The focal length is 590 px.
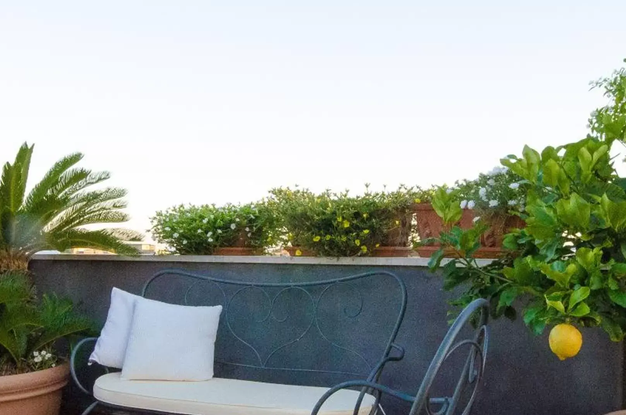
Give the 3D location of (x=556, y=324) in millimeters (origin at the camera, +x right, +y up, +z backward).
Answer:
(714, -346, -1747)

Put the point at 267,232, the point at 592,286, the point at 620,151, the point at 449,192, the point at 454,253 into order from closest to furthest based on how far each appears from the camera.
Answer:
the point at 592,286
the point at 620,151
the point at 454,253
the point at 449,192
the point at 267,232

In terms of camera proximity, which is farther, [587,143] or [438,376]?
[438,376]

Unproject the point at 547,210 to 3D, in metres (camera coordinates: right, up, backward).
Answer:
(0.65, -0.01, -1.65)

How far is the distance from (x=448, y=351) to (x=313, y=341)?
6.68 feet

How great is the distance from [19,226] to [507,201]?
2944 millimetres

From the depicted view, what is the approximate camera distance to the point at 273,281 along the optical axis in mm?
3271

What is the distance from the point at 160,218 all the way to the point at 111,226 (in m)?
0.45

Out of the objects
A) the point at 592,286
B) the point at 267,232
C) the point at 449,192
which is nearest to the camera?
the point at 592,286

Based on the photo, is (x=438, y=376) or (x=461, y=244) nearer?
(x=461, y=244)

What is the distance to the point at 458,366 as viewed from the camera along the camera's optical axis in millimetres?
2758

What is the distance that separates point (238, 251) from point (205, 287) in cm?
29

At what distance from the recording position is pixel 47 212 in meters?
3.78

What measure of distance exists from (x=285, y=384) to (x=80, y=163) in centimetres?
212

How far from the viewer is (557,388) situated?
2.54 metres

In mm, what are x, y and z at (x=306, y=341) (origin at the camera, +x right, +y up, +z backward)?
(-40, -719, -3137)

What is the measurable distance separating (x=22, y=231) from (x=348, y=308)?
218 centimetres

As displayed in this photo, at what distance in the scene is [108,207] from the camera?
408 centimetres

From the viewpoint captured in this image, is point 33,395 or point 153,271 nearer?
point 33,395

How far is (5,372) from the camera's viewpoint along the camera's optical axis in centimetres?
313

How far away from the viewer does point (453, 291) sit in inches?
108

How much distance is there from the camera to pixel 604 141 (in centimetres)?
186

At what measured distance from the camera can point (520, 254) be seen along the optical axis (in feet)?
6.53
